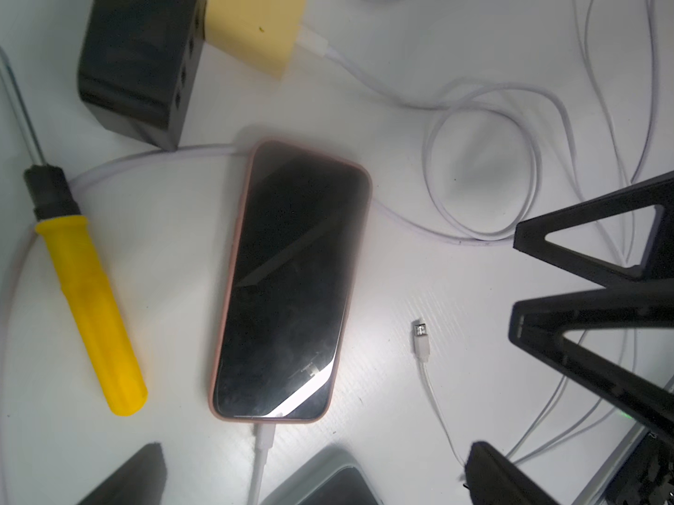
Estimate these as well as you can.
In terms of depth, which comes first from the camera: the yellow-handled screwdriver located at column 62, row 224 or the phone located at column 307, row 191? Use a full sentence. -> When the yellow-handled screwdriver located at column 62, row 224 and the phone located at column 307, row 191 are compared by distance to the camera, the closer is the yellow-handled screwdriver.
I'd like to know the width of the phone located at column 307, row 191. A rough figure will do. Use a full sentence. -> The phone located at column 307, row 191 is roughly 7 cm across.
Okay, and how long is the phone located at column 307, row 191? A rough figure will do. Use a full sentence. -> Lengthwise, the phone located at column 307, row 191 comes in at around 15 cm.
